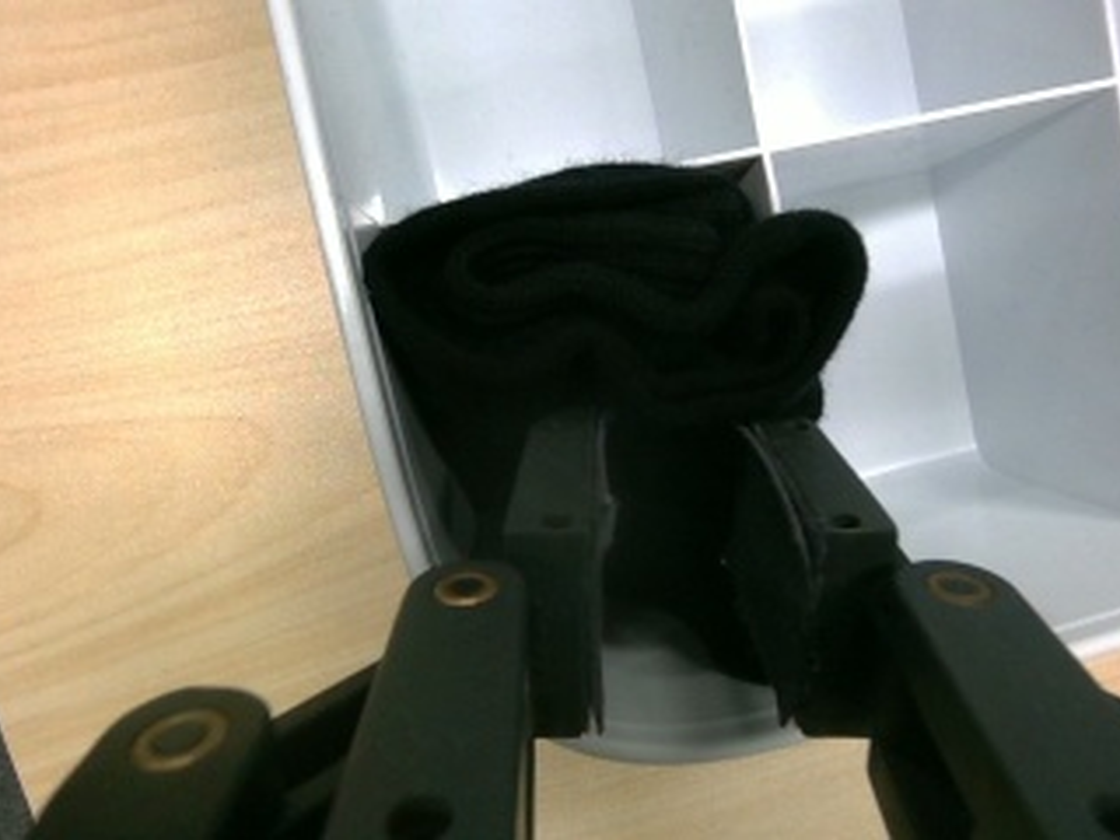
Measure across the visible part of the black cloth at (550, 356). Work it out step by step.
Physical size ≈ 4.4 cm
Edge pixels: (373, 295), (740, 422)
Size in pixels = √((740 - 373)² + (422 - 295)²) = 388 px
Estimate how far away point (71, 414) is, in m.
0.157
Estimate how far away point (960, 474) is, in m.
0.182
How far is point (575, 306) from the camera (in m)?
0.102
